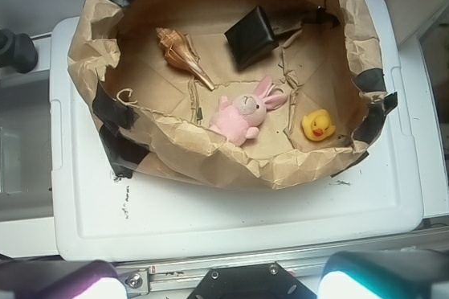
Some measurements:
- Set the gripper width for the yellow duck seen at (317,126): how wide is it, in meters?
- 0.030 meters
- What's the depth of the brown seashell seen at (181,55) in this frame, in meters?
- 0.287 meters
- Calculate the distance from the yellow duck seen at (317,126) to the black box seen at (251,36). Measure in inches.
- 4.6 inches
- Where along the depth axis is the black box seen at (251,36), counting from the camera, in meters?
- 0.275 meters
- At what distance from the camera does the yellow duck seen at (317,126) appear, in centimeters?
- 27.5 centimeters
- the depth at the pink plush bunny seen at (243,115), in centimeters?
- 27.1 centimeters
